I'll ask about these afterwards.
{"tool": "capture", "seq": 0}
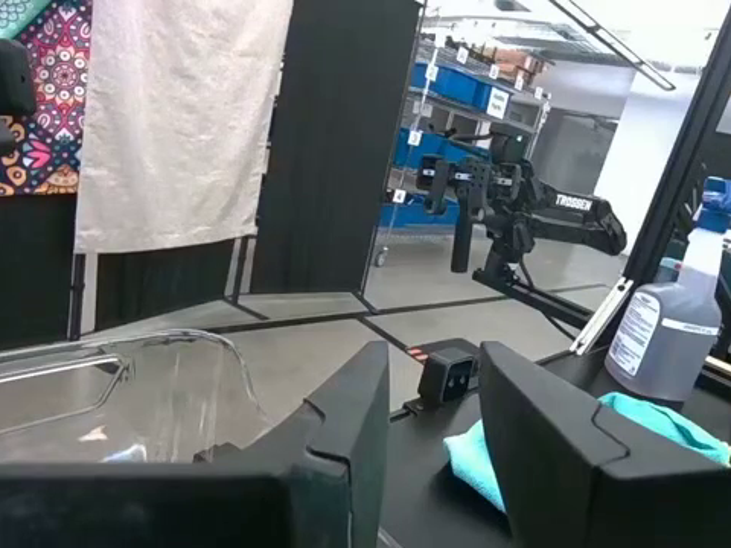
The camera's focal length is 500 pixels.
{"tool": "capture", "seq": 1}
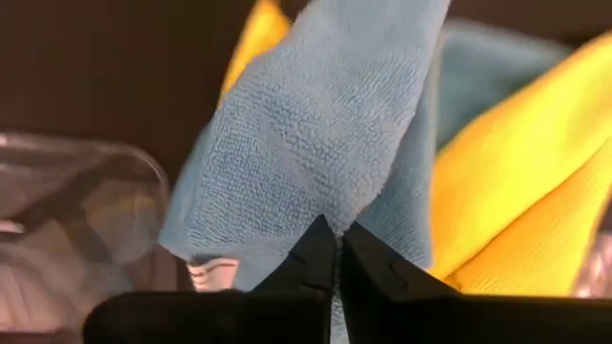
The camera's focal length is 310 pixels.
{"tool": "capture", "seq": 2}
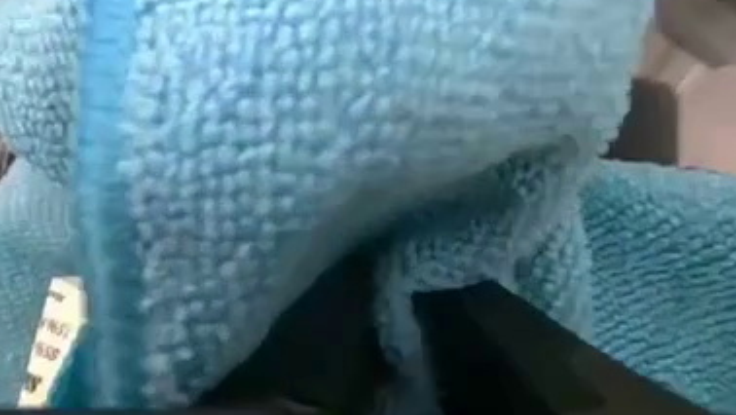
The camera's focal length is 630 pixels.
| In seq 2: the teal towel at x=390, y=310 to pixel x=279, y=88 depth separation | 0.02 meters |
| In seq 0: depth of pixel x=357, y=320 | 2.85 meters |
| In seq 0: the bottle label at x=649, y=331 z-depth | 0.58 meters |
